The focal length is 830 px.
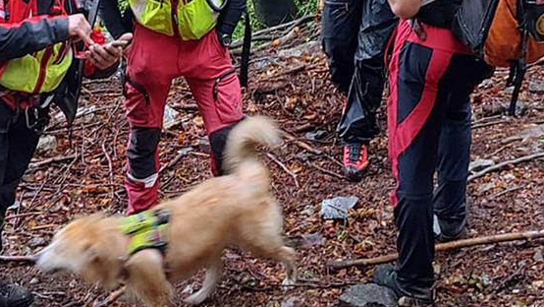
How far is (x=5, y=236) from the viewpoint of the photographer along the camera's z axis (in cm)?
694

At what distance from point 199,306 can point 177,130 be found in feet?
8.59

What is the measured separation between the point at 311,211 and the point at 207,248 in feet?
5.50

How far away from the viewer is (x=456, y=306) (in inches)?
201

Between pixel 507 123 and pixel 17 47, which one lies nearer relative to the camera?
pixel 17 47

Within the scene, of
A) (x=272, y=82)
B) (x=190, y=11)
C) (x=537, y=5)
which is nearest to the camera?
(x=537, y=5)

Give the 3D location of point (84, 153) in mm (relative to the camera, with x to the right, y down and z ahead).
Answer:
(-1762, 5, 7810)

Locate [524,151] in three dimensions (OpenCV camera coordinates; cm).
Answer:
(208, -2, 682)

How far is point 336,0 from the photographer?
6.58m

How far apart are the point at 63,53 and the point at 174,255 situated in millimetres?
1411

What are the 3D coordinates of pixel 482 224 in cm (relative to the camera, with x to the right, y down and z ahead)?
(151, 51, 593)

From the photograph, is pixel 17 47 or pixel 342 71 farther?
pixel 342 71

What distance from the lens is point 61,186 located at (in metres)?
7.49

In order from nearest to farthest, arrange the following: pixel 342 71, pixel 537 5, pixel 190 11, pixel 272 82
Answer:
pixel 537 5
pixel 190 11
pixel 342 71
pixel 272 82

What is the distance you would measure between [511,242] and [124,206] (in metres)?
3.22

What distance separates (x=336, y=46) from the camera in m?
6.77

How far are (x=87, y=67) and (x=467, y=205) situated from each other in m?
2.92

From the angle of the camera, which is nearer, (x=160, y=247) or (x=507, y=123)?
(x=160, y=247)

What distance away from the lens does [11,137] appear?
5164 millimetres

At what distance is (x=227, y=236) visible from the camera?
16.9ft

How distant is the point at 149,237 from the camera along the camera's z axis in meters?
4.94

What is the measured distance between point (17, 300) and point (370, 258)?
2519mm

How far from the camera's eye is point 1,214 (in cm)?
538
